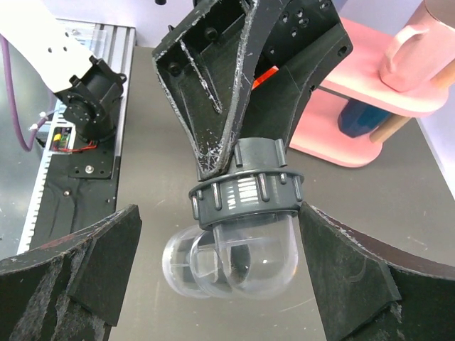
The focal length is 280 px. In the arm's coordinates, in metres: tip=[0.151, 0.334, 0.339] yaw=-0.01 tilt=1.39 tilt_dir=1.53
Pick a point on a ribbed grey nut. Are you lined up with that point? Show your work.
Ribbed grey nut: pixel (258, 185)
Going straight down, the gripper lands at: (220, 210)
Error right in the picture ≈ 0.015 m
Error up in the picture ≈ 0.007 m
Picture right, in the arm's axes = (cos(yaw), sin(yaw)) = (cos(-0.01), sin(-0.01)) = (1.000, -0.010)
Picture up, in the arm's axes = (-sin(yaw), cos(yaw)) = (0.010, 1.000)
Move = error right × picture right + error up × picture up = 0.015 × (1.000, -0.010) + 0.007 × (0.010, 1.000) = (0.015, 0.007) m
Target = tip + move = (0.151, 0.334) + (0.015, 0.007) = (0.166, 0.341) m
Length of the move = √(0.015² + 0.007²) = 0.017 m
Lined up (within 0.02 m)? 0.017 < 0.02, so yes
